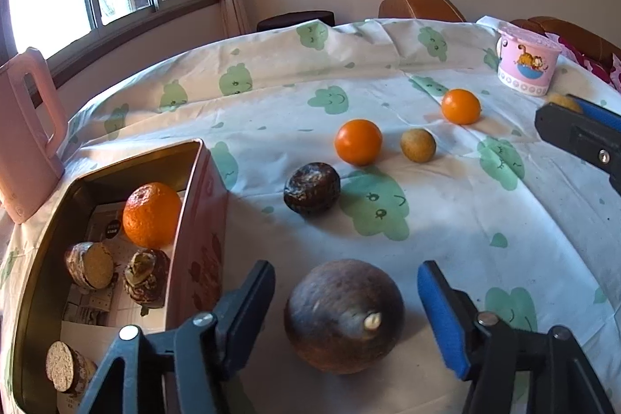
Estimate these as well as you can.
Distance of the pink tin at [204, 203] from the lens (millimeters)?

Around 140 millimeters.

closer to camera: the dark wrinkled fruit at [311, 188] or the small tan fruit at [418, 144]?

the dark wrinkled fruit

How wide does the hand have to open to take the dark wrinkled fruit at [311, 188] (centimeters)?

Approximately 3.4 centimeters.

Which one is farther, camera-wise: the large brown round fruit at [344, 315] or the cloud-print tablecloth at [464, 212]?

The cloud-print tablecloth lies farther out.

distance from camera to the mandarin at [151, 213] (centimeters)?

Approximately 13.5 centimeters.

